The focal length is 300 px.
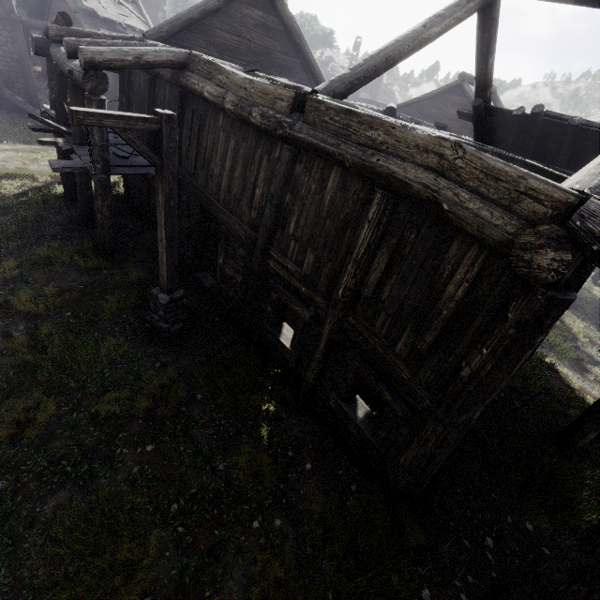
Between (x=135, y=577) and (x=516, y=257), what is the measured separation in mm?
6066

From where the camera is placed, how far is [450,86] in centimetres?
1773

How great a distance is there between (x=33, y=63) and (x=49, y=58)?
21.8 meters

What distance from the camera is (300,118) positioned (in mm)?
5484

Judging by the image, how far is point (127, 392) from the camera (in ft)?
19.2

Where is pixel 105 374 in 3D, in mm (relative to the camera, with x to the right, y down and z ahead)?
(-4020, 1540, 6199)

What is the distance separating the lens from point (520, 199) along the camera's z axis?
3287 millimetres

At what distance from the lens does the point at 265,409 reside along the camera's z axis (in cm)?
639

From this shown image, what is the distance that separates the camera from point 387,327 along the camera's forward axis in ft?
16.0

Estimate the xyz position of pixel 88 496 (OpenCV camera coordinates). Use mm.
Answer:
(-3166, 2941, 4492)

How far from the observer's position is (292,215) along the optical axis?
5.98m

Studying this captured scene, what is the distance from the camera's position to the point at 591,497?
6.43 m

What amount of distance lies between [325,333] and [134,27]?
87.9 feet

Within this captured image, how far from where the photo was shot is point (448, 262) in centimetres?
401

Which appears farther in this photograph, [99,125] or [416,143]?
[99,125]

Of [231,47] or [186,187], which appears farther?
[231,47]

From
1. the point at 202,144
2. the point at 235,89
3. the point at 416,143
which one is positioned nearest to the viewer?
the point at 416,143

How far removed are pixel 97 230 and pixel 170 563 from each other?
8.66 meters

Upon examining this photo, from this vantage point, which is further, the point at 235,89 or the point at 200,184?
the point at 200,184

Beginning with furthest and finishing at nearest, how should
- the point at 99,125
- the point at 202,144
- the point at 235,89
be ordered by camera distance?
the point at 202,144
the point at 235,89
the point at 99,125

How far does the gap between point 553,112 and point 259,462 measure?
37.2 feet

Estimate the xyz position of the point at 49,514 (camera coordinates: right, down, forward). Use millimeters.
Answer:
(-3500, 2990, 4188)

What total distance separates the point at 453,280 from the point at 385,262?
103cm
